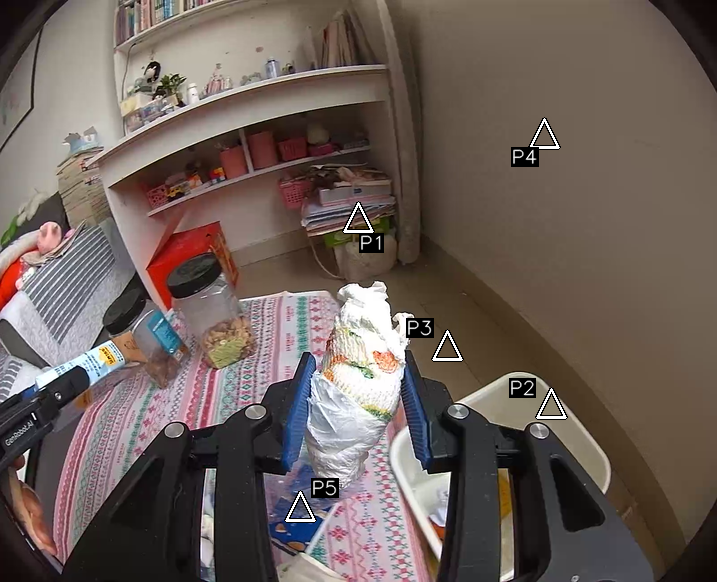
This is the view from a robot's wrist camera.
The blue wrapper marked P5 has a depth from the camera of 20 cm.
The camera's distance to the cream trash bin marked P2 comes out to 27 cm.
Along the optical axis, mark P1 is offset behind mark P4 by 51 cm.
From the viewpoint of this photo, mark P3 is 72 cm away.
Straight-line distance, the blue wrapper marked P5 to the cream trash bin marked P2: 32 cm.
